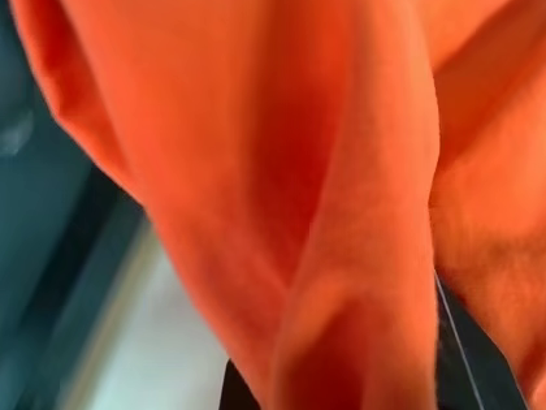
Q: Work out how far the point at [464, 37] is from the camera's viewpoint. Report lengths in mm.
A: 107 millimetres
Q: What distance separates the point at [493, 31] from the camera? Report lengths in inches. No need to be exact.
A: 4 inches
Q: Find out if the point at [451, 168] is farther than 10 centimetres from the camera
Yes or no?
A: no
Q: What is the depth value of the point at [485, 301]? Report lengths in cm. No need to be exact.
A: 8 centimetres
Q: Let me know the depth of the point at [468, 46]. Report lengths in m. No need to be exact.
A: 0.11 metres
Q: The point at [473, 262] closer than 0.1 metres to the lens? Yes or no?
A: yes
